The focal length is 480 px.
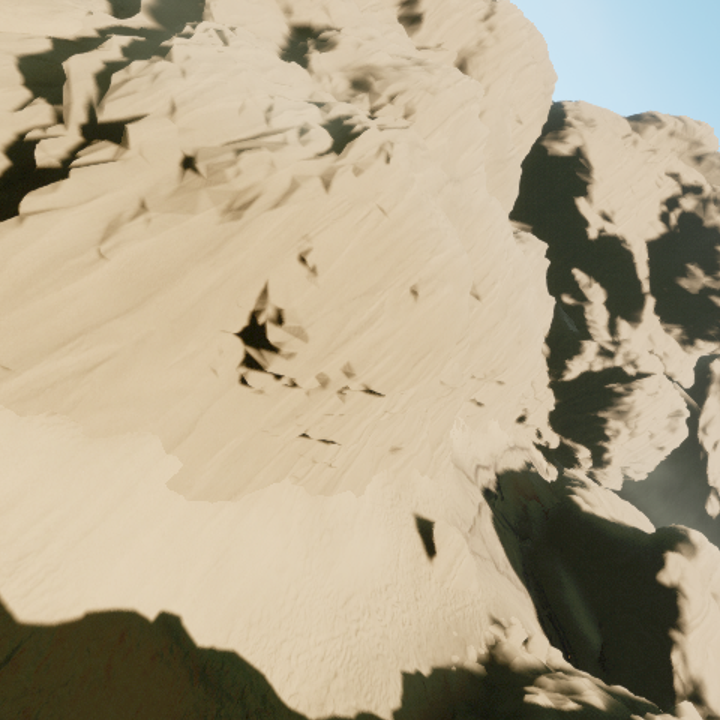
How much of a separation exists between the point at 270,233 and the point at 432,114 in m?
11.2

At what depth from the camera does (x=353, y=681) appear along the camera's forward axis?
17.6 meters

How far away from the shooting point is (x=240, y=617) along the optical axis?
1523 cm

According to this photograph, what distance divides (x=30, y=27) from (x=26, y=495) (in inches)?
663

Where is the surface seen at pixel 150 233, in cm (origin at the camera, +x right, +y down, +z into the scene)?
(-516, -319, 1216)

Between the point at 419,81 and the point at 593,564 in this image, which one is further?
the point at 593,564

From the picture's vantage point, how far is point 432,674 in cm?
2068

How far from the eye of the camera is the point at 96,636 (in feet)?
37.6

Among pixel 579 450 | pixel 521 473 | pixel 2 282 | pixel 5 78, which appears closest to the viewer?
pixel 2 282

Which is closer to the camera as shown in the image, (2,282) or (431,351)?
(2,282)

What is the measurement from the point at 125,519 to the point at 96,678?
3231 mm

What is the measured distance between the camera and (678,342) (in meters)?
55.0

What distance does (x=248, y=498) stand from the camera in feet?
52.9

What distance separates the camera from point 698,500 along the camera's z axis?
64006 millimetres

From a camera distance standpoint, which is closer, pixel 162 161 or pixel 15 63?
pixel 162 161

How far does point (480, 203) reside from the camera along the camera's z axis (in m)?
28.2

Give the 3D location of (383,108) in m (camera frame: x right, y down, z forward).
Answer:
(1.02, -10.62, 19.62)

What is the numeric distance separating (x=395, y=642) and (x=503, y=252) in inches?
961

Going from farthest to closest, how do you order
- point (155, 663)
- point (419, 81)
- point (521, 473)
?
1. point (521, 473)
2. point (419, 81)
3. point (155, 663)

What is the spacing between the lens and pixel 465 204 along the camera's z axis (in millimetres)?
25883

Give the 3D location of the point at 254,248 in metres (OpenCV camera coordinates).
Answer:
(-2.94, -3.19, 13.59)

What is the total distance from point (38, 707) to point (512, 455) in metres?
45.1

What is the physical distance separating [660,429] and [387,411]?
54149mm
